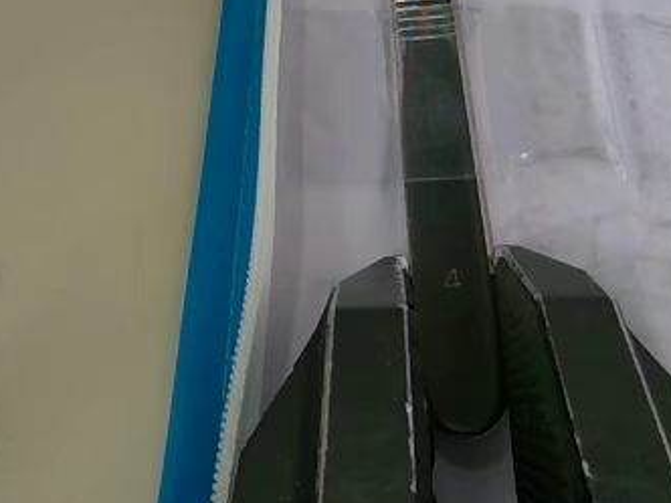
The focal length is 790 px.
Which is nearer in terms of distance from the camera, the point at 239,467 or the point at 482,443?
the point at 239,467

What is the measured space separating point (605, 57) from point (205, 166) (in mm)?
65

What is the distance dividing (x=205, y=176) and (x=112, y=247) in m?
0.02

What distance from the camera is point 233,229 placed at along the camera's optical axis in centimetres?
11.1

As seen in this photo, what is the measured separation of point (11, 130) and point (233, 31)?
3.8cm

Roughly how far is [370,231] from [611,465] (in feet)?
0.18

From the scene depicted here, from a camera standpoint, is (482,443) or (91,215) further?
(91,215)

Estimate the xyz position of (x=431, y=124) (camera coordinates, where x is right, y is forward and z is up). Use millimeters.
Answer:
(14, 117, 19)

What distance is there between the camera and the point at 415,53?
12.3cm

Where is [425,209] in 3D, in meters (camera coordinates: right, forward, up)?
(0.012, 0.109, 0.006)

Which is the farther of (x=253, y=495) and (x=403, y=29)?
(x=403, y=29)

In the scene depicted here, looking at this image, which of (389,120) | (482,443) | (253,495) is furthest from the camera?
(389,120)

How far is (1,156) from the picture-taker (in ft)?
0.41

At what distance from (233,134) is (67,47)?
0.04 metres

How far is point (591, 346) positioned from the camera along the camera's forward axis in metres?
0.07

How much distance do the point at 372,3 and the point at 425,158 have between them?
3.2 cm

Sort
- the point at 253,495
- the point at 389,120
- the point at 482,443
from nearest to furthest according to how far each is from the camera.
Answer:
the point at 253,495
the point at 482,443
the point at 389,120

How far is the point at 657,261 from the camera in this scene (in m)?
0.11

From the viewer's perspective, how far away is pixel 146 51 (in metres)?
0.13

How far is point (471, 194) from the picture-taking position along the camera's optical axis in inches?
4.32

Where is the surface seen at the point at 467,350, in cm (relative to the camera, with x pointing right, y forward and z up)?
(1.6, 9.7, -1.2)

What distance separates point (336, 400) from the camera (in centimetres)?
6.8

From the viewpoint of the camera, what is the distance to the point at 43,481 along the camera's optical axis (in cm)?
10.3
